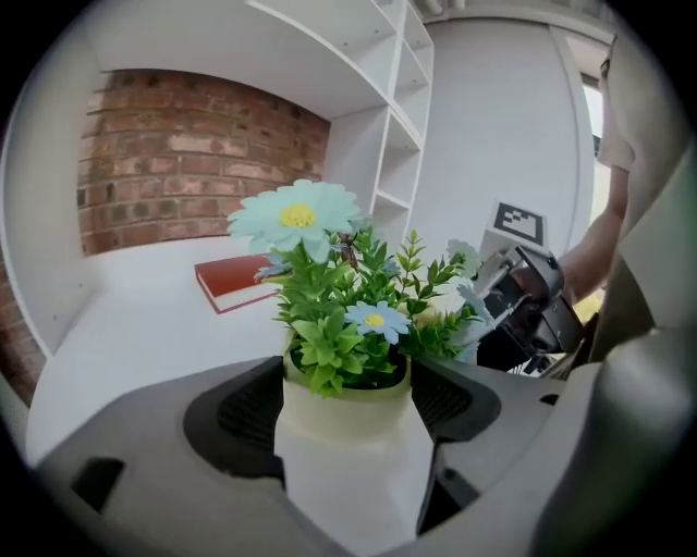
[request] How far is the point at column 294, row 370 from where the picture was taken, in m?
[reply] about 0.092 m
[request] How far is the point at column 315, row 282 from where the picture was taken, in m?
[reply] about 0.087 m
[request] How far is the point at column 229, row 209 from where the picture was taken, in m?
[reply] about 0.413 m
